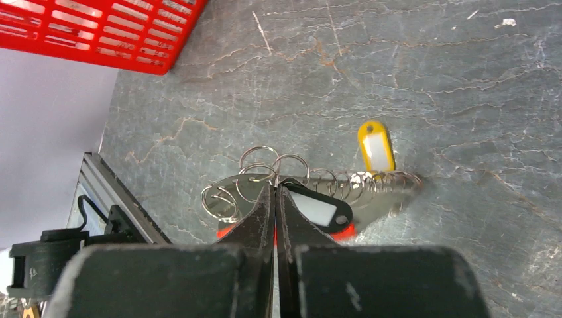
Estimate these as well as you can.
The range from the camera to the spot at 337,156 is 26.1cm.
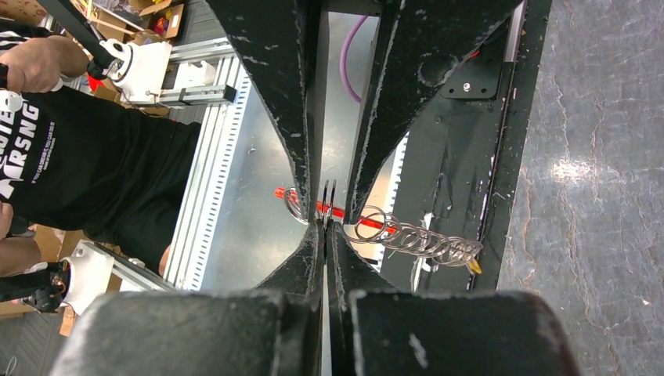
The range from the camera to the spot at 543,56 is 40.0cm.
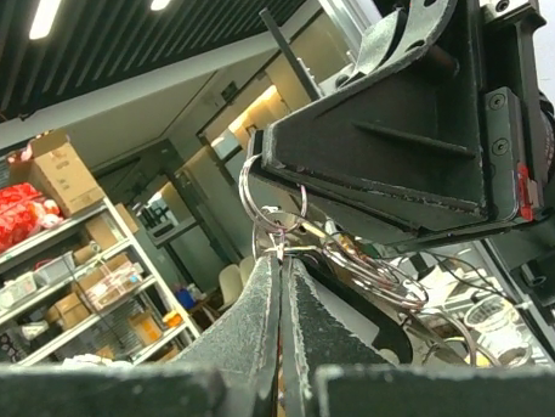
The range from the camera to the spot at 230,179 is 542.8cm.
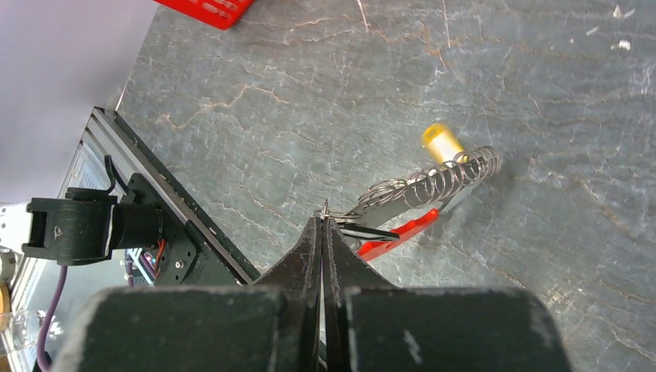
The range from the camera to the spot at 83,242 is 36.9cm.
